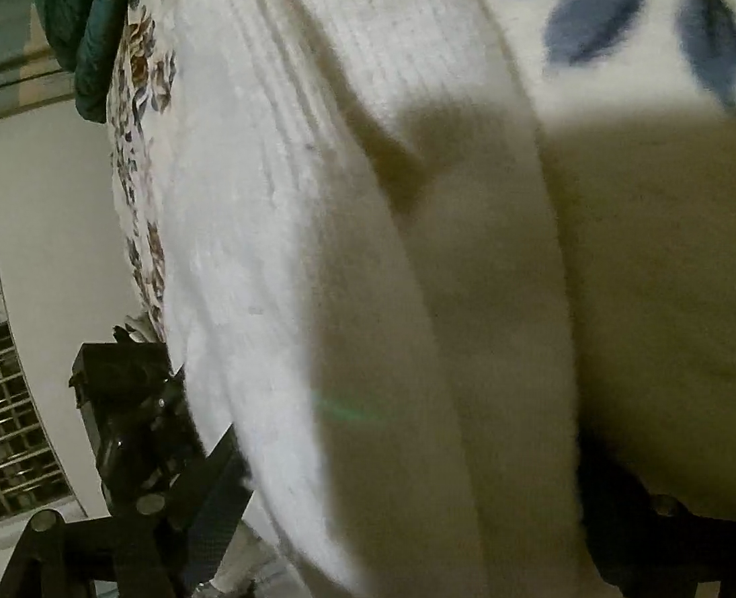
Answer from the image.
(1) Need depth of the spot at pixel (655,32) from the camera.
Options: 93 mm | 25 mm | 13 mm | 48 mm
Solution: 48 mm
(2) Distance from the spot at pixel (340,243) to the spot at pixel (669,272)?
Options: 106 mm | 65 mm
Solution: 65 mm
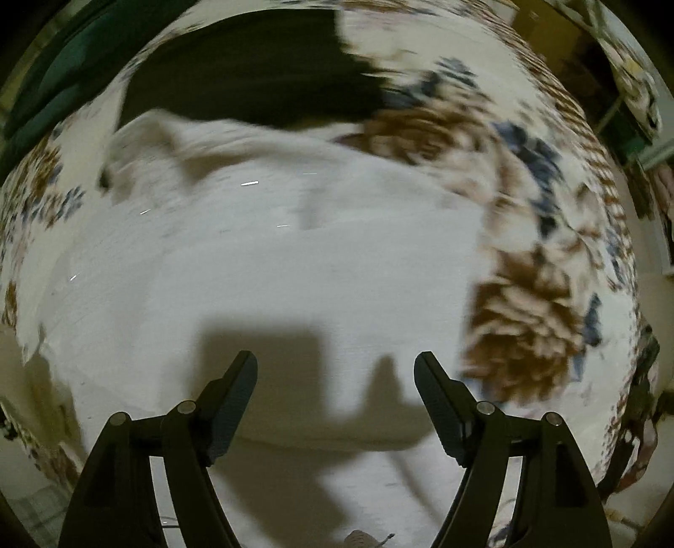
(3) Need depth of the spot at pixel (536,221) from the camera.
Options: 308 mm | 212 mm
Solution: 212 mm
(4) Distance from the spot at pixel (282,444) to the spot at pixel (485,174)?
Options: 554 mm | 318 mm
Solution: 318 mm
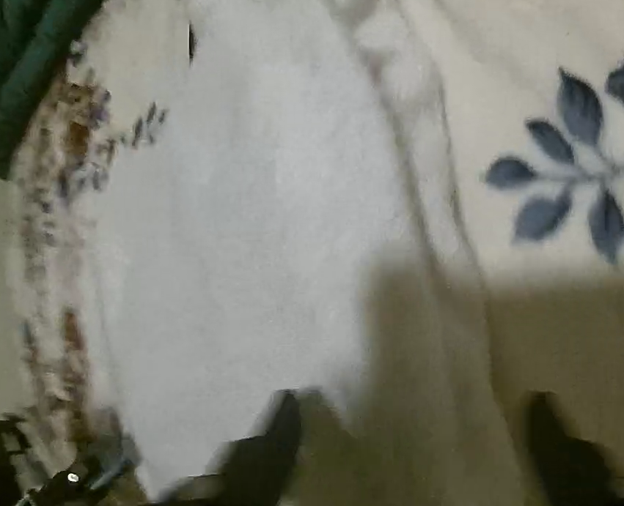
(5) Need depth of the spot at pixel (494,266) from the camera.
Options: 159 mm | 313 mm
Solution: 159 mm
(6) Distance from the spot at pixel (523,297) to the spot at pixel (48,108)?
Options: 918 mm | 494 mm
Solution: 918 mm
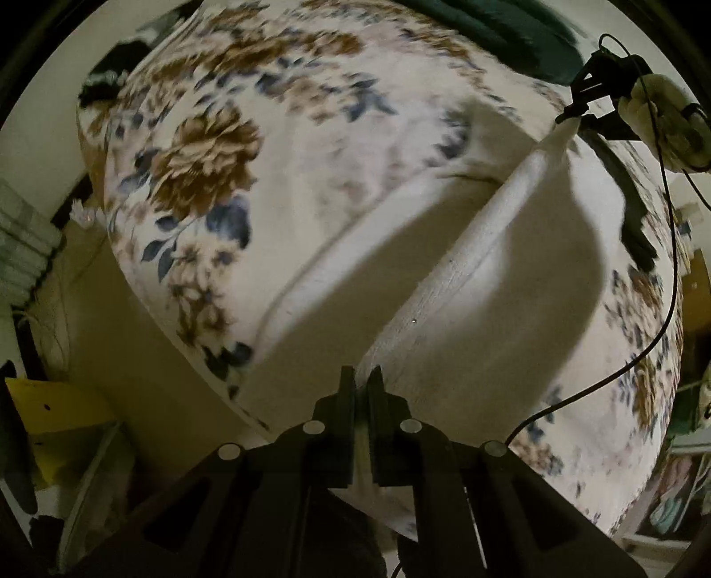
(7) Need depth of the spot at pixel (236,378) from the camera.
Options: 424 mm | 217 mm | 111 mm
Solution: 217 mm
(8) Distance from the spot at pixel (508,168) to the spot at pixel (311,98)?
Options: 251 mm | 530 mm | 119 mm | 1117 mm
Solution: 251 mm
